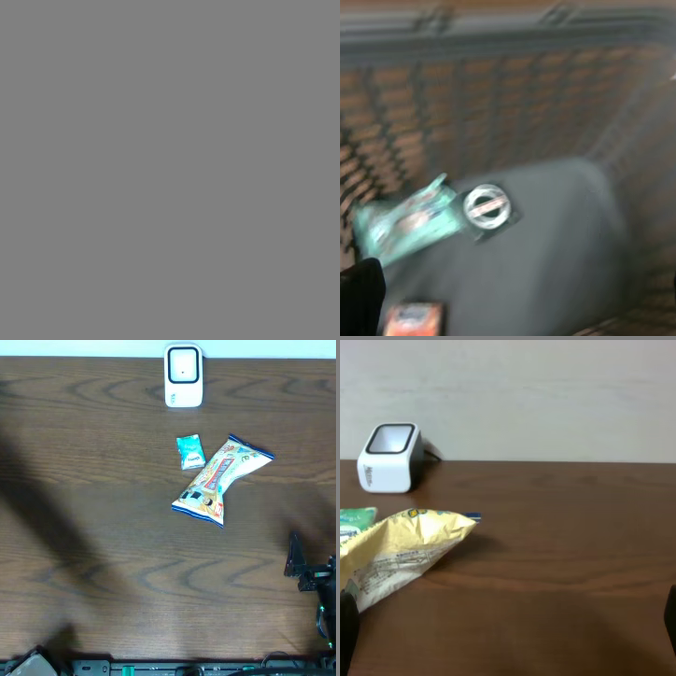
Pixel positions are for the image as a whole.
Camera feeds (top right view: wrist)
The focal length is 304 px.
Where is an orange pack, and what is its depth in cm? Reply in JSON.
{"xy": [413, 316], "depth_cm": 33.6}
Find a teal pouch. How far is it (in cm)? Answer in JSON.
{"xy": [405, 221], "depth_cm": 35.6}
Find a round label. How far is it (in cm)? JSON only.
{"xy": [486, 205], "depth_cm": 39.0}
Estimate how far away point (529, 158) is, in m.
0.443
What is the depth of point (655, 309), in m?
0.368
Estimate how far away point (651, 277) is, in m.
0.412
